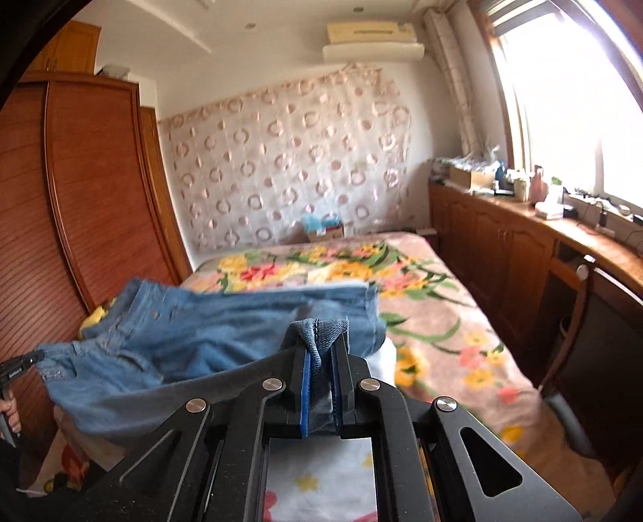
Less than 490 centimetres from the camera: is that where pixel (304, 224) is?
yes
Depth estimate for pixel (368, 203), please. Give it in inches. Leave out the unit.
85.9
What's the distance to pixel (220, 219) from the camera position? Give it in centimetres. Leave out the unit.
233.5
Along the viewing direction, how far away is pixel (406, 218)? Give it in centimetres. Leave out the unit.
218.4
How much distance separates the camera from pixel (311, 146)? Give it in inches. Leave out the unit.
79.9
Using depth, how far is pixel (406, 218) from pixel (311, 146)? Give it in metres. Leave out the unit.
1.052
